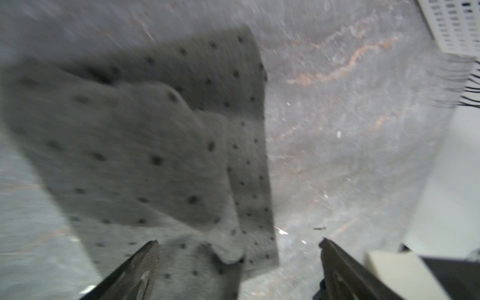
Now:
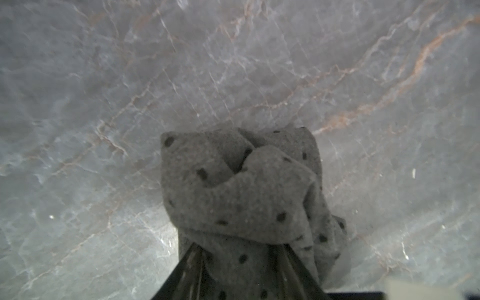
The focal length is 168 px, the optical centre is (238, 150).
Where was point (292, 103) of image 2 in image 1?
[279, 54]
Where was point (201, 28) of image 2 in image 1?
out of view
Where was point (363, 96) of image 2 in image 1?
[320, 68]
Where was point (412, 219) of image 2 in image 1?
[333, 168]
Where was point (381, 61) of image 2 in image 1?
[333, 48]
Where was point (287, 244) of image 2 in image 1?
moved
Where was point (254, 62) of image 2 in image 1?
[262, 12]
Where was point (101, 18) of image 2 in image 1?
out of view
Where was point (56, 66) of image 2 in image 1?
out of view
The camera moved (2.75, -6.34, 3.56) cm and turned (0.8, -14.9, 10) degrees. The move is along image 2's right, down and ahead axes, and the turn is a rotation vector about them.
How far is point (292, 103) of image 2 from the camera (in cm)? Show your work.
Same point in image 1: (279, 54)
Lens distortion: small, but non-square pixels can throw off triangulation
Estimated depth ≈ 11.2 cm
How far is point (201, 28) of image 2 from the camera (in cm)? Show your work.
Same point in image 1: out of view, so can't triangulate
Estimated depth ≈ 9.2 cm
